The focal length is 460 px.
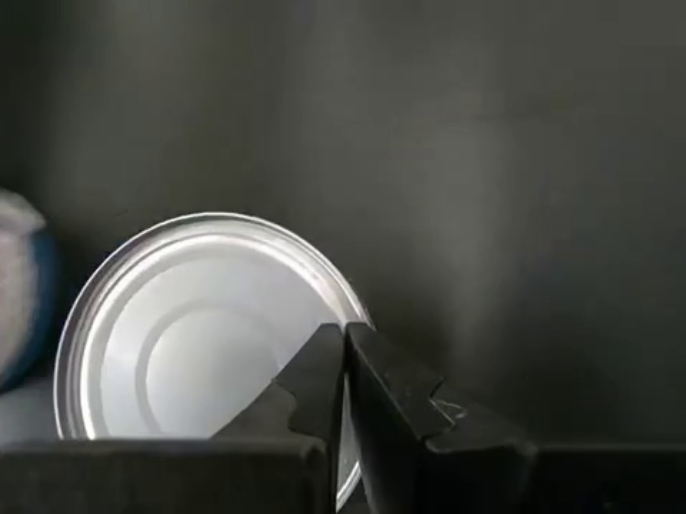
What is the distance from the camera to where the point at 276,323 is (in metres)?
0.133

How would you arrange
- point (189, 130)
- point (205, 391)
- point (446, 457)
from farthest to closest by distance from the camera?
point (189, 130)
point (205, 391)
point (446, 457)

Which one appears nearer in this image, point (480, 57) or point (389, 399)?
point (389, 399)

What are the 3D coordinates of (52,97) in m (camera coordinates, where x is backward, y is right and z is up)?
(-0.163, -0.109, 0.060)

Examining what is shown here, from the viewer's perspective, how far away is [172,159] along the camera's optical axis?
0.155 m

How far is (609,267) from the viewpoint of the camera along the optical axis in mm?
137

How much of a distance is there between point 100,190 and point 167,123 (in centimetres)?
3.4

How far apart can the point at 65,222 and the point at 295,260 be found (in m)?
0.090

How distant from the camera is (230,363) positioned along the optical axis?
0.135 meters

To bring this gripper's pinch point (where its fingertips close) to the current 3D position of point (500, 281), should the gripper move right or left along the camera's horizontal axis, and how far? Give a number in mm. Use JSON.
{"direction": "right", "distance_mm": 45}

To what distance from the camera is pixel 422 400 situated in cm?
6.8

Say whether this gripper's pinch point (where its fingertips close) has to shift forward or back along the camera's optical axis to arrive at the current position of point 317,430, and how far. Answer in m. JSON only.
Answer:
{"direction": "back", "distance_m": 0.051}

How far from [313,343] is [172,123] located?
0.348 feet

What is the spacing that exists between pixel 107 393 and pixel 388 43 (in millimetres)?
142

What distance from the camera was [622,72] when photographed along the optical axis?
0.468ft

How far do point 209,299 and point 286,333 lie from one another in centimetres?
2.5

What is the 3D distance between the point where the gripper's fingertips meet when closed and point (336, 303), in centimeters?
2.4

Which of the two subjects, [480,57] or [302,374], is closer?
[302,374]

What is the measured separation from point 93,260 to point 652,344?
17.4 centimetres

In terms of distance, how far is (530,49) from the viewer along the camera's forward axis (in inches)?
5.76

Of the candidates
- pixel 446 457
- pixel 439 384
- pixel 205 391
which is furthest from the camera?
pixel 205 391

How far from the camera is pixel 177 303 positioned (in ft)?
0.446

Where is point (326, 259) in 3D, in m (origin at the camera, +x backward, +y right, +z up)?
(-0.145, -0.006, -0.001)

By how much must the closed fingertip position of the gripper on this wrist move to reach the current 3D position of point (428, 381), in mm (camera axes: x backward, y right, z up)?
(35, 13, 0)

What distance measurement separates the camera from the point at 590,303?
136mm

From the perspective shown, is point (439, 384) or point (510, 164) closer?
point (439, 384)

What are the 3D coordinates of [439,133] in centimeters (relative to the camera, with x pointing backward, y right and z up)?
(-14.6, 2.9, 3.8)
